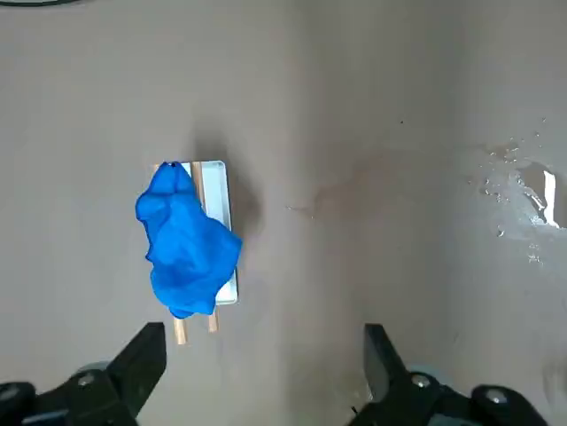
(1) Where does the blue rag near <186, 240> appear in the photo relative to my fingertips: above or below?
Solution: above
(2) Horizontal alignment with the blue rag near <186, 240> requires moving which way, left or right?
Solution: left
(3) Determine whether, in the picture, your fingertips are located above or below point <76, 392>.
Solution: above
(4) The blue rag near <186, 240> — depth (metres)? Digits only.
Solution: 0.411
